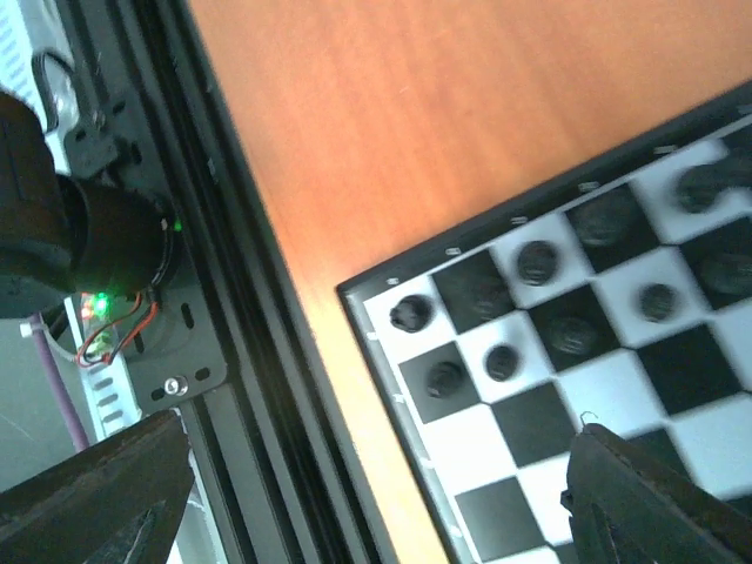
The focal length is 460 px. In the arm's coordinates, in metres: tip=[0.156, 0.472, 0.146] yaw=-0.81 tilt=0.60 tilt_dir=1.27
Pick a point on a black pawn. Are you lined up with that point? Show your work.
Black pawn: at (502, 361)
Where the gripper would land if it went straight down: (465, 373)
Offset right in the image ≈ 0.016 m
Offset up in the image ≈ 0.005 m
Image right, in the arm's axes = (cos(yaw), sin(yaw)) = (cos(-0.81), sin(-0.81)) = (0.689, -0.724)
Image up, in the arm's axes = (-sin(yaw), cos(yaw)) = (0.724, 0.689)
Move = offset right × image right + offset up × image up = 0.016 × (0.689, -0.724) + 0.005 × (0.724, 0.689) = (0.015, -0.008) m
New position = tip + move = (0.156, 0.472) + (0.015, -0.008) = (0.171, 0.464) m
Length of the move = √(0.015² + (-0.008)²) = 0.017 m
Lined up (within 0.02 m)? 0.017 < 0.02, so yes
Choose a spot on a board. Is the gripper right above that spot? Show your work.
Board: at (591, 300)
Where the gripper would land if it went straight down: (465, 373)
Offset right in the image ≈ 0.053 m
Offset up in the image ≈ 0.032 m
Image right, in the arm's axes = (cos(yaw), sin(yaw)) = (cos(-0.81), sin(-0.81)) = (0.689, -0.724)
Image up, in the arm's axes = (-sin(yaw), cos(yaw)) = (0.724, 0.689)
Move = offset right × image right + offset up × image up = 0.053 × (0.689, -0.724) + 0.032 × (0.724, 0.689) = (0.060, -0.016) m
New position = tip + move = (0.156, 0.472) + (0.060, -0.016) = (0.216, 0.456) m
Length of the move = √(0.060² + (-0.016)²) = 0.062 m
Lined up (within 0.02 m)? 0.062 ≥ 0.02, so no
